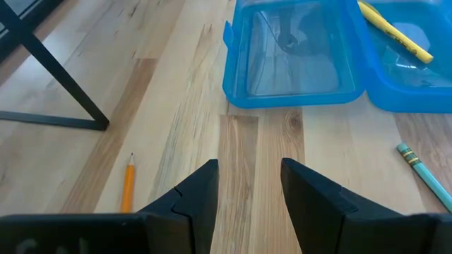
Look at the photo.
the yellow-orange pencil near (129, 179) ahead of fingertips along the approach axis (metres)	0.080
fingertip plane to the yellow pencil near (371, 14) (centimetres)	23.5
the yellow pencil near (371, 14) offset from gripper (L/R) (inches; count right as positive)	7.0
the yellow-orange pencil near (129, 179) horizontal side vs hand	left
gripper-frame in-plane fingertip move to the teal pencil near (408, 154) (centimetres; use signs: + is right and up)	[14.6, -3.3]
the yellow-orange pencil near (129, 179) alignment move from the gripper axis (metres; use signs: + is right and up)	[-0.099, -0.057]
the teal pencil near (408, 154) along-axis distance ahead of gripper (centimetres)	8.1
